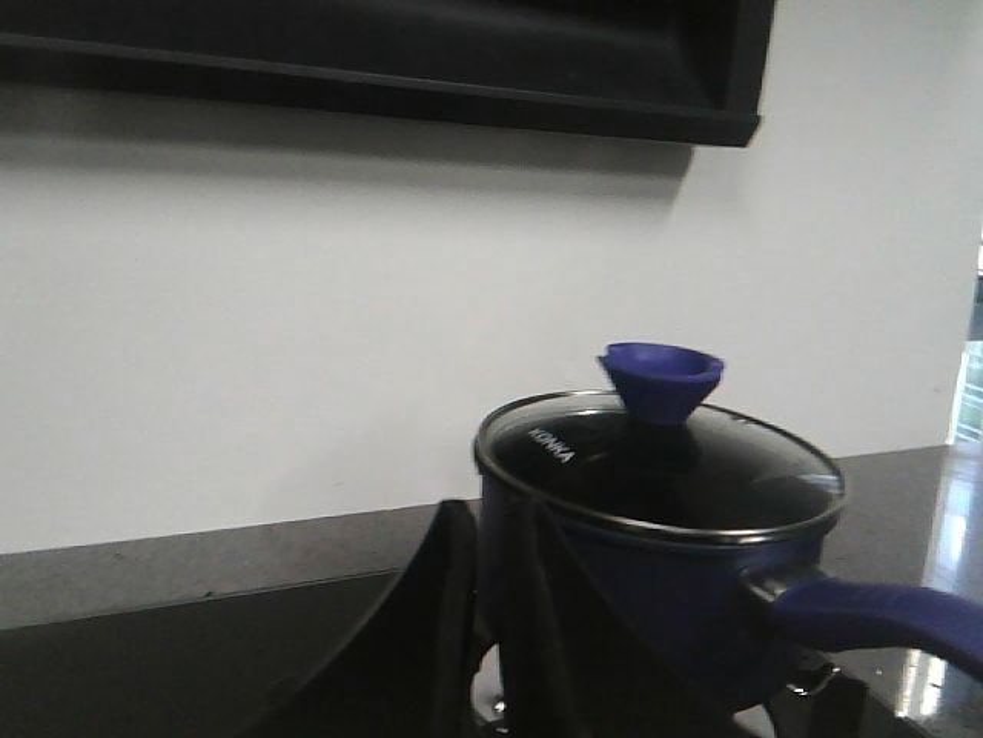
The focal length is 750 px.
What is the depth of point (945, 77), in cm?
72.6
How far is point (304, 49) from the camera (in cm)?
46.2
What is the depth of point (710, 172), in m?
0.65
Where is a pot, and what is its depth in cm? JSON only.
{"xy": [698, 511], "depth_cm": 29.9}
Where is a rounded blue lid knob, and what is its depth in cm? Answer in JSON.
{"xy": [661, 380], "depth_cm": 33.4}
